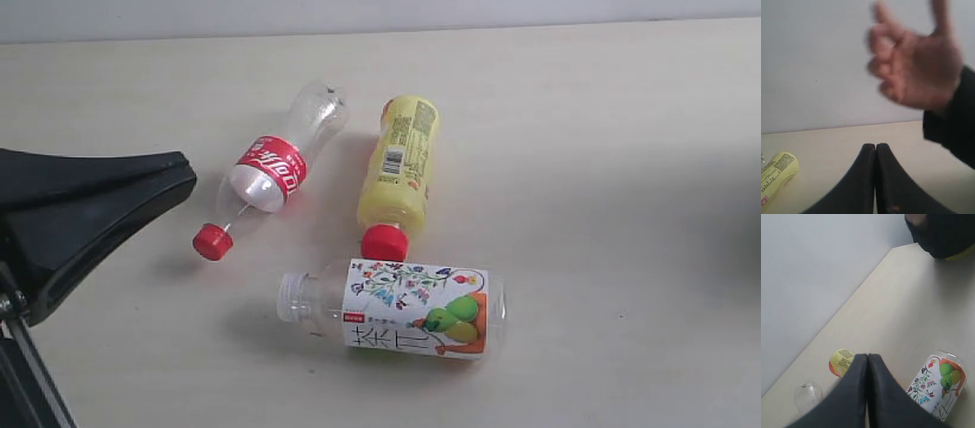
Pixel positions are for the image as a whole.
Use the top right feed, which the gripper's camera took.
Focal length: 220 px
Q: displacement to the yellow bottle seen at [763, 180], fingertip origin, gripper axes
Options: left: 20cm; down: 21cm; forward: 23cm | left: 20cm; up: 21cm; forward: 23cm | right: 20cm; up: 21cm; forward: 23cm | right: 20cm; down: 21cm; forward: 23cm
A: left: 20cm; down: 21cm; forward: 23cm
